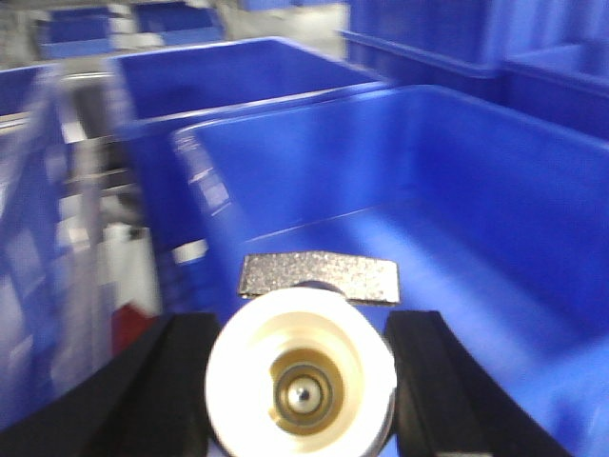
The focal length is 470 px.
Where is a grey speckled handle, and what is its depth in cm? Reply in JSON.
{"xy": [319, 276], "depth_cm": 10.8}
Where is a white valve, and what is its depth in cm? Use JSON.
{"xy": [301, 381], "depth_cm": 10.0}
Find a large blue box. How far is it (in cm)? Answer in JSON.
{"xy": [457, 219], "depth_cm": 58.9}
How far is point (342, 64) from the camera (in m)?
0.73
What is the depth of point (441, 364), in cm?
8.5
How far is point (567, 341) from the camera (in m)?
0.43
